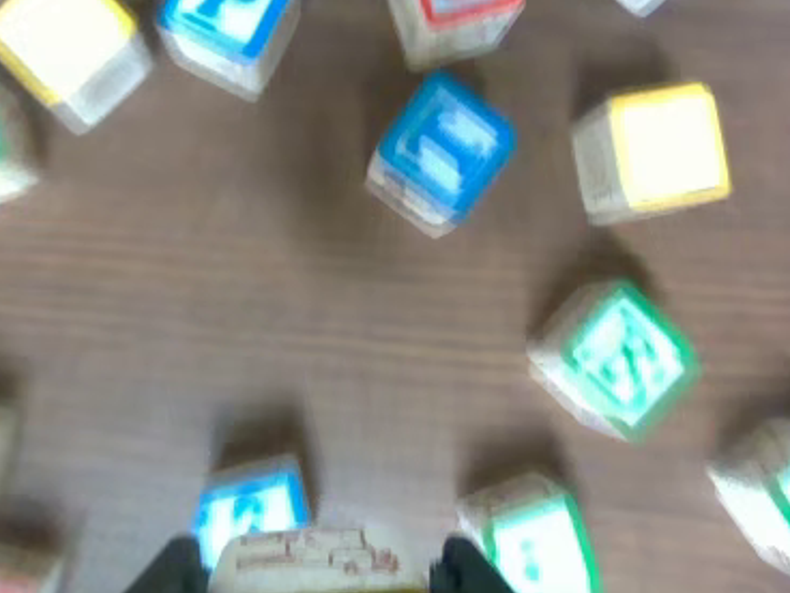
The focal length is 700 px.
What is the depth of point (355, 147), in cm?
22.8
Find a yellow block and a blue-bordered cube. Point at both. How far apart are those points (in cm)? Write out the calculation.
Yellow block: pixel (61, 26), depth ≈ 19.6 cm
Blue-bordered cube: pixel (447, 145), depth ≈ 19.8 cm
Offset across the image ≈ 11.4 cm
Depth offset = 19.8 - 19.6 = 0.2 cm
Straight-line distance = sqrt(offset across the image^2 + depth offset^2) = sqrt(11.4^2 + 0.2^2) = 11.4 cm
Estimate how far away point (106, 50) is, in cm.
19.6
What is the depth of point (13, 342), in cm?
22.8
